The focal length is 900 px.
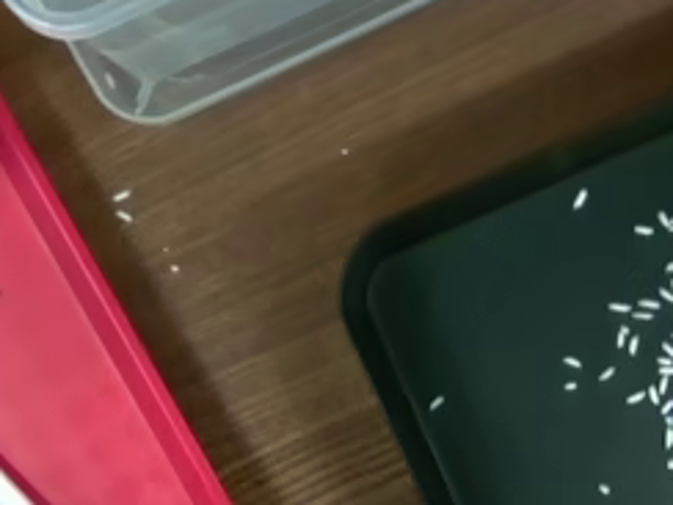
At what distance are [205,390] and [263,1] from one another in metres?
0.134

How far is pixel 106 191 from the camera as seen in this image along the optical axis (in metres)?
0.321

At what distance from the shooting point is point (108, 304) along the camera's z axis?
305 millimetres

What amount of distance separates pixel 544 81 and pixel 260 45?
0.099 m

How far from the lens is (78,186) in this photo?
0.322 metres

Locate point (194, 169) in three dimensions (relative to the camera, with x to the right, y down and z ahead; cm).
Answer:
(-5.2, -2.9, 32.1)

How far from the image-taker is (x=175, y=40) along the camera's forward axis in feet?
0.885

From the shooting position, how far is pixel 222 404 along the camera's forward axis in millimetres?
316

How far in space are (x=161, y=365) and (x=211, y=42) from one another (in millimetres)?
113

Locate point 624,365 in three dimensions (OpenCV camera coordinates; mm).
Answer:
(97, 39, 312)

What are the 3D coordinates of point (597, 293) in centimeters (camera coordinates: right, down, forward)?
(8.8, 1.5, 31.3)

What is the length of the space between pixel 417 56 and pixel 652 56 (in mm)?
79

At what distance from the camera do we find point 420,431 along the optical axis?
0.312 meters

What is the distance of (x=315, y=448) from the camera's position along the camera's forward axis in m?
0.315

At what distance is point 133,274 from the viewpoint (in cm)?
32.0

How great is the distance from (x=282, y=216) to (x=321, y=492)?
99mm

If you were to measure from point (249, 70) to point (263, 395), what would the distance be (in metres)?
0.115

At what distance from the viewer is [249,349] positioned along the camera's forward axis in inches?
12.49
